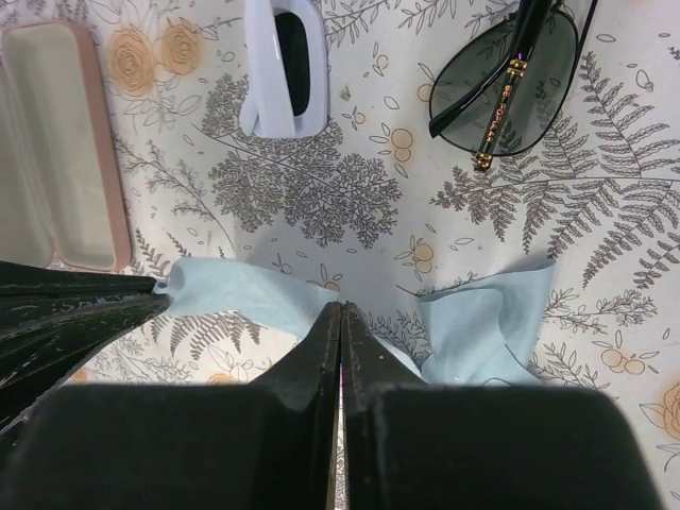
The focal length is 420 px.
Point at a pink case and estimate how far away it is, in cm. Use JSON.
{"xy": [62, 209], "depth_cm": 32.1}
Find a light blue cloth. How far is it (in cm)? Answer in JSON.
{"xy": [482, 324], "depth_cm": 21.9}
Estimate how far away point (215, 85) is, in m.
0.238
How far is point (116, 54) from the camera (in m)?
0.258
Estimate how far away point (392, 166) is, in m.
0.215
